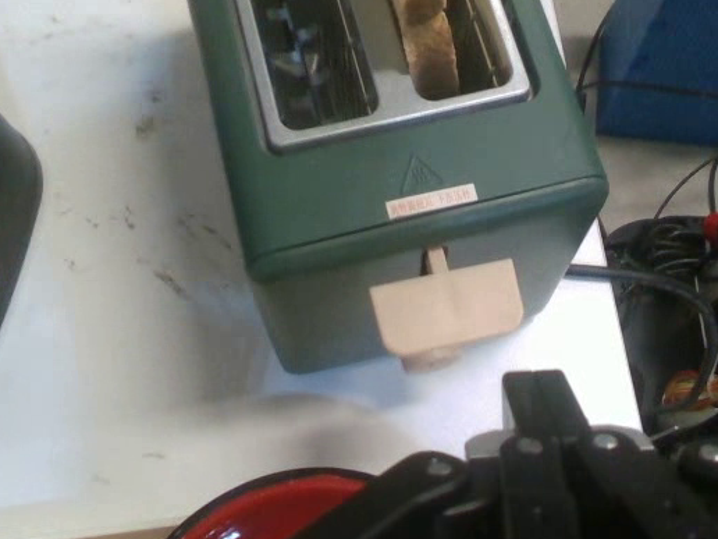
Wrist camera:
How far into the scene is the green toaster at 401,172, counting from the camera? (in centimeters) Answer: The depth is 28.1 cm.
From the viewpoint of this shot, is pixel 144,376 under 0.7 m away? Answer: yes
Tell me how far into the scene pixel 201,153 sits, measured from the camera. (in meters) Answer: Estimated at 0.466 m.
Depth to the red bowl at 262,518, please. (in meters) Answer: I'd say 0.345 m.
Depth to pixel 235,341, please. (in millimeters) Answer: I'd say 428 mm.
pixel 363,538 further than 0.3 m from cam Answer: no
